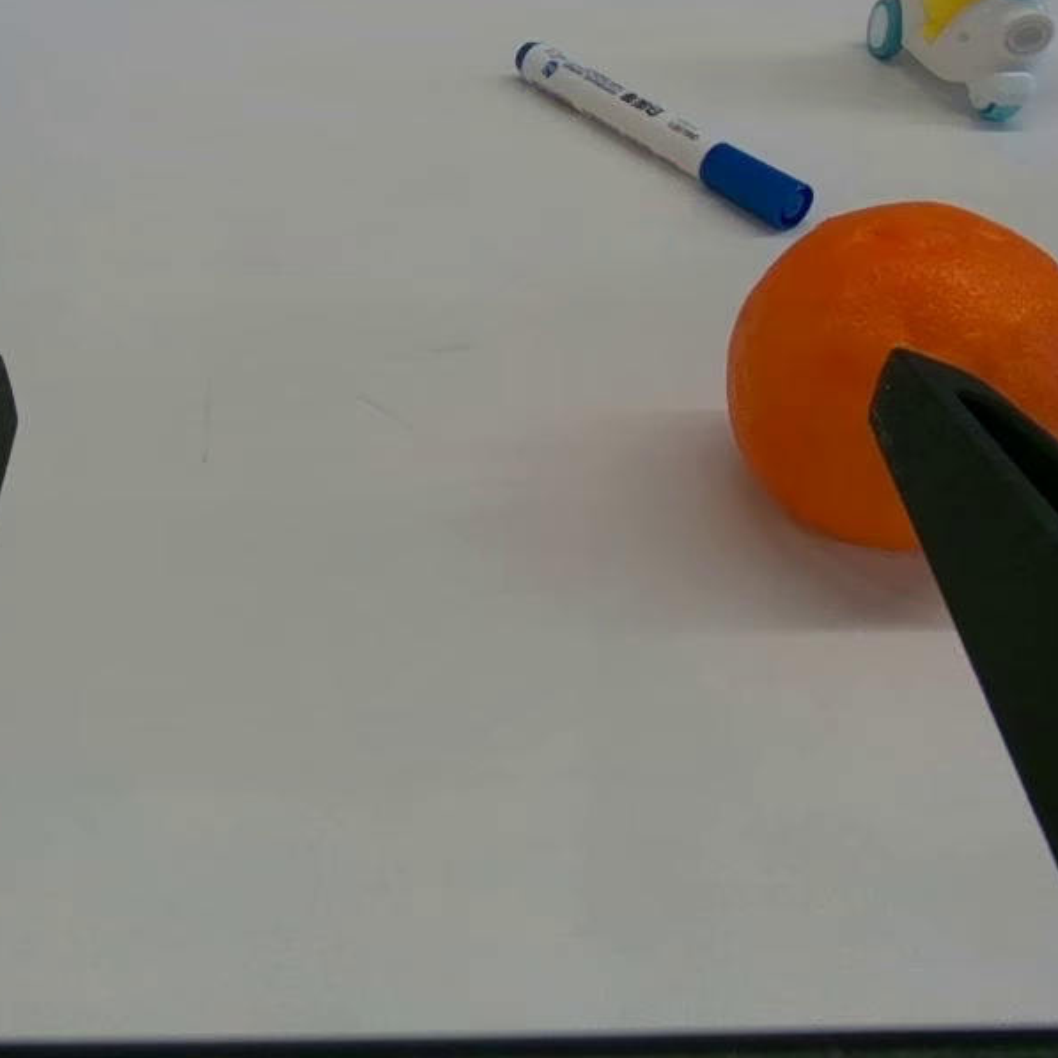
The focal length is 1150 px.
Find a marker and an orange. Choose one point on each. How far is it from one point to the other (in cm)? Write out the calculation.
Marker: at (738, 178), depth ≈ 38.8 cm
Orange: at (911, 275), depth ≈ 23.6 cm
Difference in the image plane ≈ 5.6 cm
Depth difference = 38.8 - 23.6 = 15.2 cm
Distance = sqrt(difference in the image plane^2 + depth difference^2) = sqrt(5.6^2 + 15.2^2) = 16.2 cm
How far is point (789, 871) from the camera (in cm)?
21.3
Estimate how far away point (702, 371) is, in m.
0.33
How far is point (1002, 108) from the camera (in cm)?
44.1
